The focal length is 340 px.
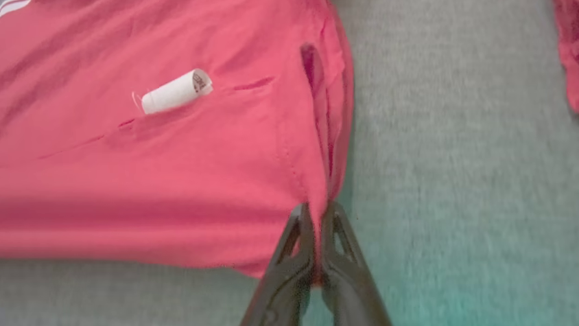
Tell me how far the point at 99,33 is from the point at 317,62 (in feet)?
0.523

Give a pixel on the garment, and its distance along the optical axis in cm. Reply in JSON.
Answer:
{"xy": [80, 139], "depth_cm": 17.5}

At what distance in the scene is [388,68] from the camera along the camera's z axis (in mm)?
160

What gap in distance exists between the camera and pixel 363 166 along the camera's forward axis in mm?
134

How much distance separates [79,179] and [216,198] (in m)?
0.066

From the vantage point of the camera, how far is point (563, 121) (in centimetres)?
12.3

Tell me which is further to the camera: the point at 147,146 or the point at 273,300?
the point at 147,146

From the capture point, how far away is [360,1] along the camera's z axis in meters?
0.196

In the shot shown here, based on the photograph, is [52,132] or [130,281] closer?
[130,281]

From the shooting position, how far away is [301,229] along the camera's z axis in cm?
9.3

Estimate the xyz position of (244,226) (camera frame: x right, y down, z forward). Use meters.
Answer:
(-0.016, 0.023, 0.124)

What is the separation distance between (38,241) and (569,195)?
205 millimetres

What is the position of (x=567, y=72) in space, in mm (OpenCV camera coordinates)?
(114, -38, 132)

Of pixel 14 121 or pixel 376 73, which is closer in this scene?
pixel 376 73

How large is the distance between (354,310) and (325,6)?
15.1 cm

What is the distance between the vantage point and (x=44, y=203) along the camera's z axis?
0.147 meters

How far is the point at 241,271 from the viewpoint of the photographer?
0.121 metres

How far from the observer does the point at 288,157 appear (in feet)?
0.414
